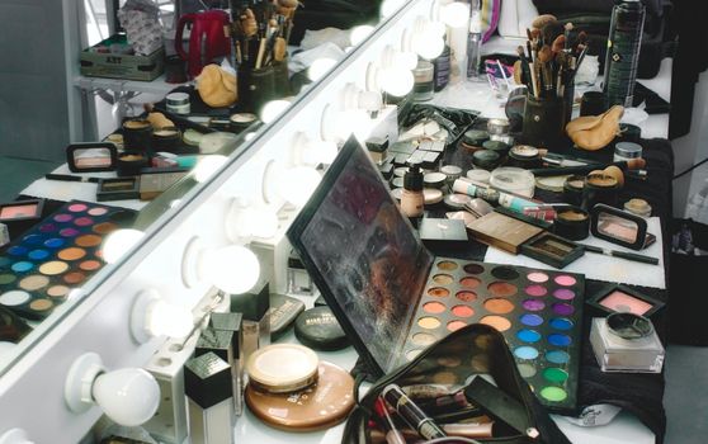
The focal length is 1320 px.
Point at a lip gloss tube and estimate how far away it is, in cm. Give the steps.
Pixel: (411, 412)
Opposite edges: (383, 388), (443, 437)
Size in pixels = √((443 - 383)² + (437 - 388)²) = 77 px
Physical size ≈ 7.0 cm
Distance = focal length · physical size / size in pixels = 1320 · 7.0 / 77 = 120.0 cm
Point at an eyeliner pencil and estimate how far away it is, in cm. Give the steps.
Pixel: (621, 254)
Opposite edges: (579, 244), (657, 261)
Size in pixels = √((657 - 579)² + (261 - 244)²) = 80 px
Physical size ≈ 9.2 cm
Distance = focal length · physical size / size in pixels = 1320 · 9.2 / 80 = 151.8 cm
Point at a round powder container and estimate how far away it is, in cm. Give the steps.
Pixel: (306, 402)
Opposite edges: (253, 412), (353, 392)
Size in pixels = √((353 - 253)² + (412 - 392)²) = 102 px
Physical size ≈ 9.7 cm
Distance = focal length · physical size / size in pixels = 1320 · 9.7 / 102 = 125.5 cm
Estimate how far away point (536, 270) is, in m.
1.468
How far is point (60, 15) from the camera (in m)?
2.037
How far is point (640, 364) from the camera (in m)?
1.311
